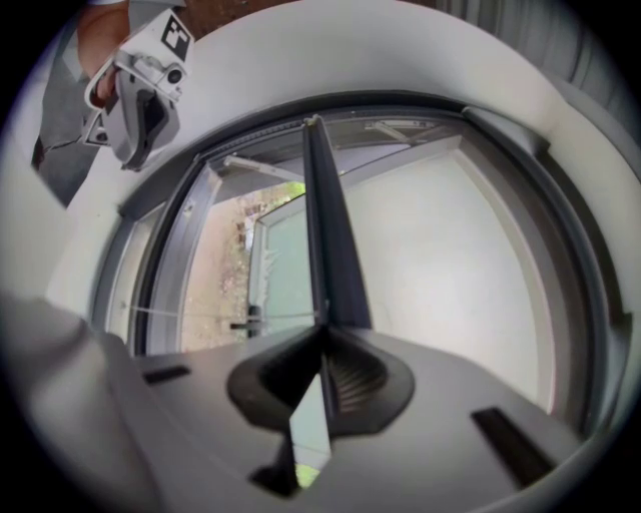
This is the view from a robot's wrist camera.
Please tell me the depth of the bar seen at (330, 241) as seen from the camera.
approx. 13.0 cm
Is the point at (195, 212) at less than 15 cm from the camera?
no
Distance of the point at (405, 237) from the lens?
approx. 33.1 cm
